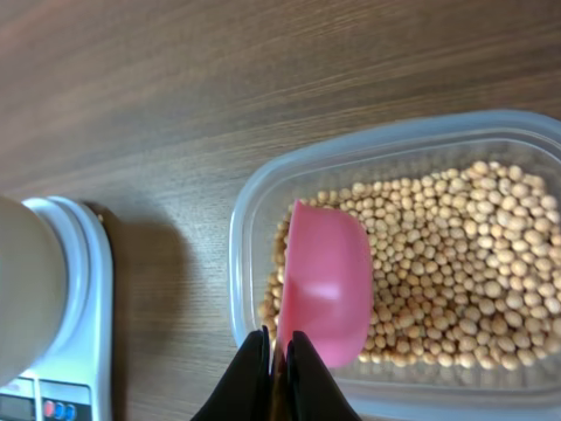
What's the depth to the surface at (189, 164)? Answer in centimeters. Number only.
31.1
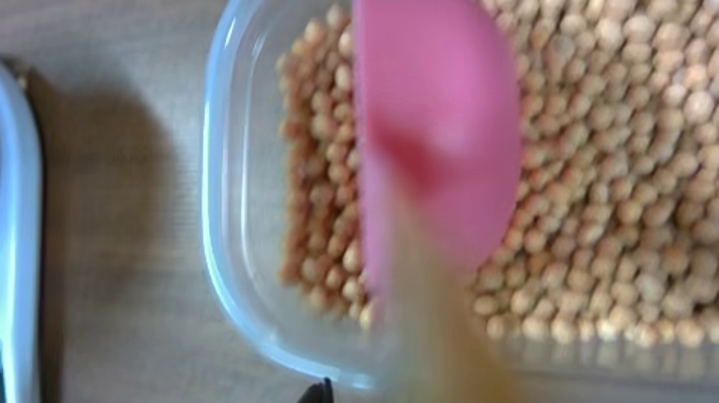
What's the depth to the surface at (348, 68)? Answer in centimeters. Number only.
14.3
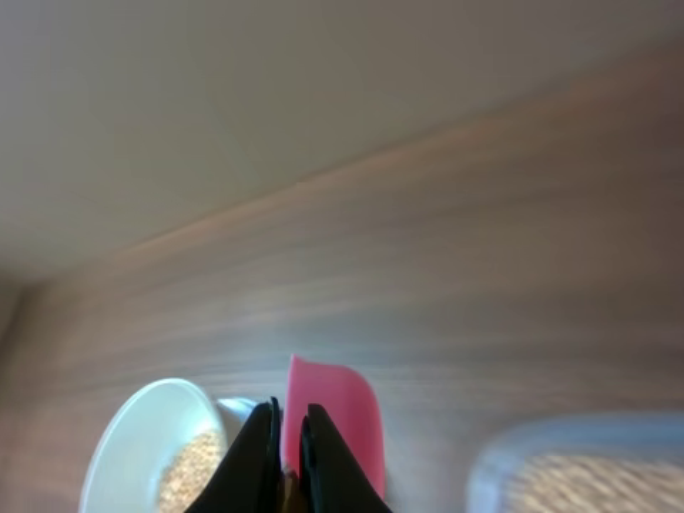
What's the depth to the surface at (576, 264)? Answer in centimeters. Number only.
33.8
